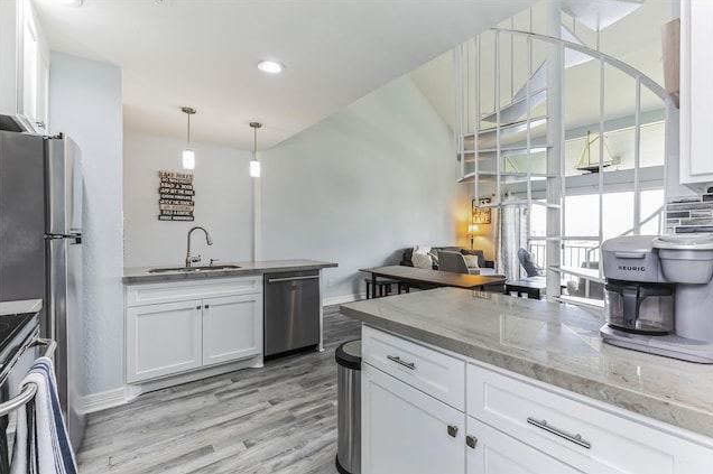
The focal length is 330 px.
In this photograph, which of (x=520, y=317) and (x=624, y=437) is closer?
(x=624, y=437)

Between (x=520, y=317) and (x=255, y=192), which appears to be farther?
(x=255, y=192)

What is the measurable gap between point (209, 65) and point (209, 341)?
2.16 m

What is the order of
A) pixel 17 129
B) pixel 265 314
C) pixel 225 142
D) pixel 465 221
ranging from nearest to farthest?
pixel 17 129 → pixel 265 314 → pixel 225 142 → pixel 465 221

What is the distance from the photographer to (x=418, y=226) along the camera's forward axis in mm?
7374

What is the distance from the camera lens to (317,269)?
11.5ft

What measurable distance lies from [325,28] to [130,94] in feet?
6.40

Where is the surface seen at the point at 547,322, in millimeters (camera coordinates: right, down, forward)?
(726, 324, 1272)

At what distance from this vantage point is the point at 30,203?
156cm

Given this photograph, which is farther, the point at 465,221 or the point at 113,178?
the point at 465,221

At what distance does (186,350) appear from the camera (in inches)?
108

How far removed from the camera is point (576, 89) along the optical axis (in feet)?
19.4

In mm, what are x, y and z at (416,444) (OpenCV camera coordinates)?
(223, 772, 1247)

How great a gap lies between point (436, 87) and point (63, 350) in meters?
7.47

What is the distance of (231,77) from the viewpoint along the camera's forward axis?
2.54 metres

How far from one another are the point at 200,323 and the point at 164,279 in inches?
18.5

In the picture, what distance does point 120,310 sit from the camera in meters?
2.44

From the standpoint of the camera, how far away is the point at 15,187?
1.53 meters

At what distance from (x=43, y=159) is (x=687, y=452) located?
2476 millimetres

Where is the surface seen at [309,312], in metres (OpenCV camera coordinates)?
(-0.48, 0.77, 3.43)

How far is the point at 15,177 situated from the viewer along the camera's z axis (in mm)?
1527

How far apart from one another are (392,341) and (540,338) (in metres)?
0.54

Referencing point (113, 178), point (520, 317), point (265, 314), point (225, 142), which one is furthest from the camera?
point (225, 142)
